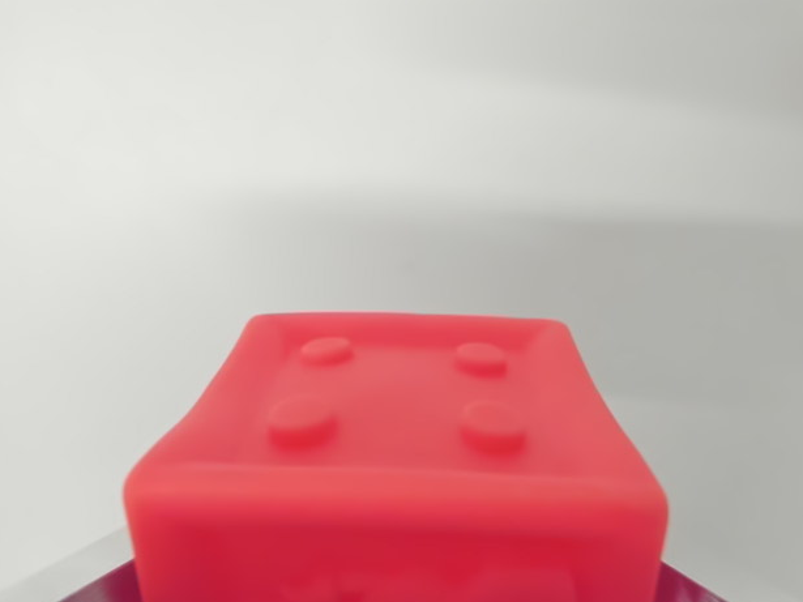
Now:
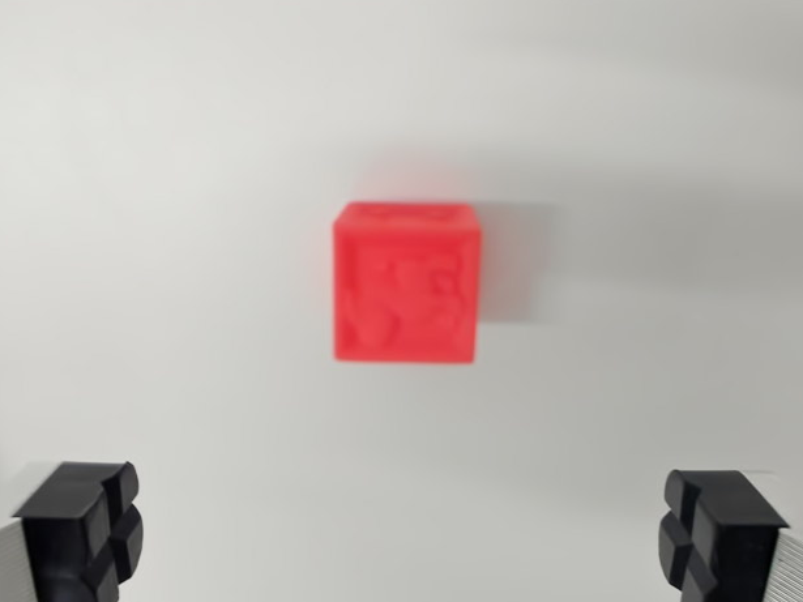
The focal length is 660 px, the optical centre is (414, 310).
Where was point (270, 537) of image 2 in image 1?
out of view
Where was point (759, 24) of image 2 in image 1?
out of view
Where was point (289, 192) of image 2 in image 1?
[247, 217]
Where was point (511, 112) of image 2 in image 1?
[568, 104]
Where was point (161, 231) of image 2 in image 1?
[65, 272]
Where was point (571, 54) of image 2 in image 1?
[659, 18]
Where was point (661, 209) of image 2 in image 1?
[779, 243]
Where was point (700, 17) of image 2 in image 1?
out of view
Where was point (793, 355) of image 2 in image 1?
out of view
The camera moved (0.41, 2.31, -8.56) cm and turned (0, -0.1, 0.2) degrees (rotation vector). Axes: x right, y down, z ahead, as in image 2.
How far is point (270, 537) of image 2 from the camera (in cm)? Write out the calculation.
Match in image 1: out of view, so can't triangulate
Estimated depth ≈ 33.2 cm
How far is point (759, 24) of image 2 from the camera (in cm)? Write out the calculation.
Match in image 1: out of view, so can't triangulate
Estimated depth ≈ 26.5 cm
